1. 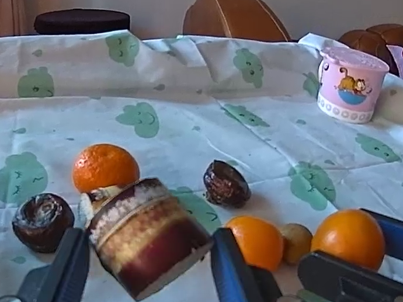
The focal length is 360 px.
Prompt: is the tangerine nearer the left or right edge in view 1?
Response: left

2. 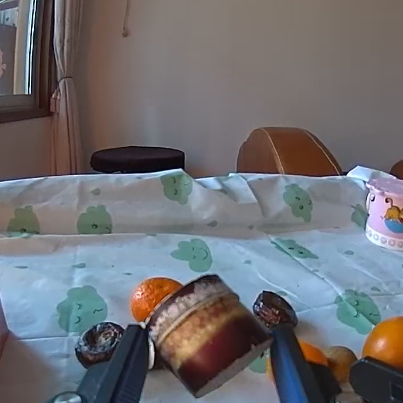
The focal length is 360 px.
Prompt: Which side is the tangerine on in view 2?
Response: right

